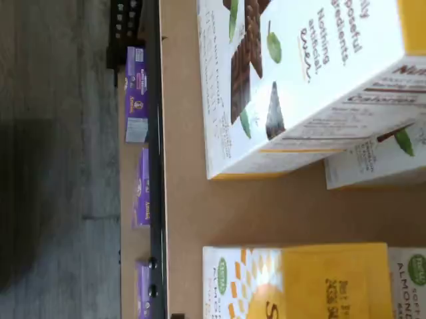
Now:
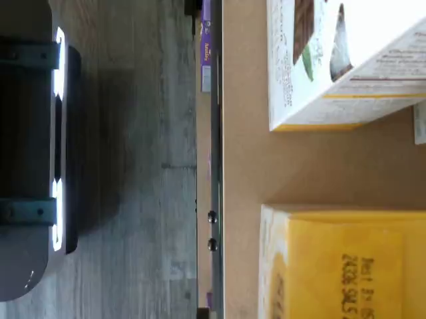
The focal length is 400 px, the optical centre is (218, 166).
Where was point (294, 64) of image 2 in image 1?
[232, 123]
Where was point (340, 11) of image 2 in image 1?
[273, 87]
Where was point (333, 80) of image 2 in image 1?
[269, 139]
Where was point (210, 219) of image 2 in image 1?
[150, 265]
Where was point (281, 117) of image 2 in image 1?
[220, 167]
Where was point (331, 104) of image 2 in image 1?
[265, 156]
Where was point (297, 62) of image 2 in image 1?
[235, 122]
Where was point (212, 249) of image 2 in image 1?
[152, 295]
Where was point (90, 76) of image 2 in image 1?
[5, 125]
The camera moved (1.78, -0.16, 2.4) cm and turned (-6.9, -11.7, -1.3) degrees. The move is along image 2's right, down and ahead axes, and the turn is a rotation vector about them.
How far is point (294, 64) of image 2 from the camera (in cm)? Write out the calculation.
In image 1: (232, 123)
Lens distortion: small
With the camera's turn undone = (232, 123) rotated by (6.9, 11.7, 1.3) degrees = (318, 73)
Parallax in x = 318 − 294 = 24 px
Pixels from centre = 318 − 218 = 100 px
Depth = (focal length × move right − pixels from centre × move ahead) / parallax = (400 × 1.78 − 100 × 2.4) / 24 = (712 − 240) / 24 = 472 / 24 = 19.7 cm
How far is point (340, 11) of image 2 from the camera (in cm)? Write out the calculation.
In image 1: (273, 87)
Lens distortion: small
With the camera's turn undone = (273, 87) rotated by (6.9, 11.7, 1.3) degrees = (366, 32)
Parallax in x = 366 − 340 = 26 px
Pixels from centre = 366 − 218 = 148 px
Depth = (focal length × move right − pixels from centre × move ahead) / parallax = (400 × 1.78 − 148 × 2.4) / 26 = (712 − 355.2) / 26 = 356.8 / 26 = 13.7 cm
